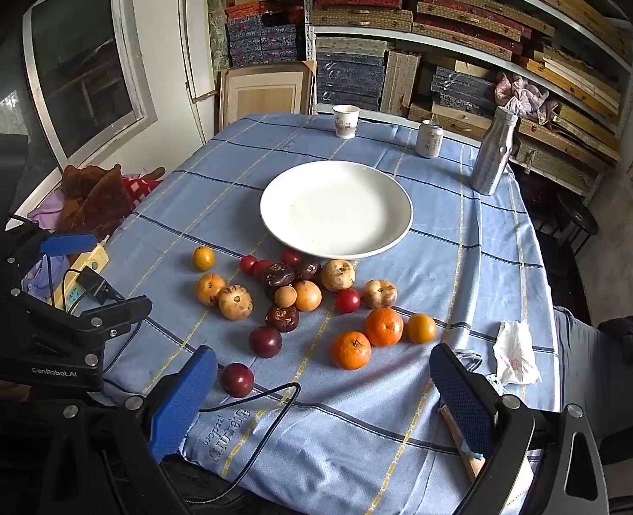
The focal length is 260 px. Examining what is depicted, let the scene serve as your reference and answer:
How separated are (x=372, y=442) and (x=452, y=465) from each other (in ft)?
0.335

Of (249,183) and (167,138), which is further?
(167,138)

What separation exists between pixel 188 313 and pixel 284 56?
163.3cm

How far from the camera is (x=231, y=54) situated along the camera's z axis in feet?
4.446

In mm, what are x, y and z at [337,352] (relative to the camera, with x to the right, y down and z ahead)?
(23, 105, 277)

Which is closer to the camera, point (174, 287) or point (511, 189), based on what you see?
point (174, 287)

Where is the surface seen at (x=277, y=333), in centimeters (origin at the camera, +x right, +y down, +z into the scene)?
(-4.6, 8.9, 29.9)

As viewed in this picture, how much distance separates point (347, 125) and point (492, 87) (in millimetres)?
1042

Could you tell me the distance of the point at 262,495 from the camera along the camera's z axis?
191mm

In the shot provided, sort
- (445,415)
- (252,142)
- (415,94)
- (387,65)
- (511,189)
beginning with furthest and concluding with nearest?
1. (415,94)
2. (387,65)
3. (252,142)
4. (511,189)
5. (445,415)

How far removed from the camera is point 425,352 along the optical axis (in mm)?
295

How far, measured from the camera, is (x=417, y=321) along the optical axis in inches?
11.64

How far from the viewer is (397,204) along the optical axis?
0.448 m

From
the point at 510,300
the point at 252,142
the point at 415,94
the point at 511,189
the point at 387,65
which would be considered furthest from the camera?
the point at 415,94

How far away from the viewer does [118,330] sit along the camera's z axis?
0.384 ft

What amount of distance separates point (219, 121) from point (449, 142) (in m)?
1.490

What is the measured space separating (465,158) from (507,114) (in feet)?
0.837

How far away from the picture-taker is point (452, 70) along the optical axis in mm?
984

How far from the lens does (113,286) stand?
376 millimetres

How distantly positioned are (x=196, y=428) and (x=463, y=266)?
445 mm

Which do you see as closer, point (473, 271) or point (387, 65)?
point (473, 271)

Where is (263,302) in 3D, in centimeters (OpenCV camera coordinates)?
(-7.2, 6.1, 35.4)

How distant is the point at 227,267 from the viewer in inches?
15.60
